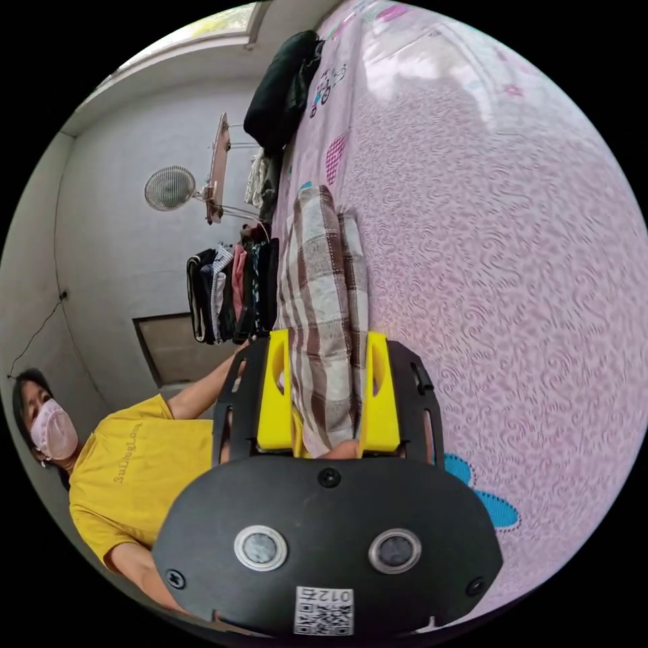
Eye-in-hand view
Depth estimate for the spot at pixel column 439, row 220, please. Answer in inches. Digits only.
3.7
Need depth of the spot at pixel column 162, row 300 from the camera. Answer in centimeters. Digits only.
132.4
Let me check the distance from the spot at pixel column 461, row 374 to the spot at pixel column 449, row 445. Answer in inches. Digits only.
1.9
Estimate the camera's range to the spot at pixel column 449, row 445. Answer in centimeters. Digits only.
9.2
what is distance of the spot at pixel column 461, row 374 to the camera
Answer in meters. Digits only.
0.089
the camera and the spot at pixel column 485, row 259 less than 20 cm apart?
yes
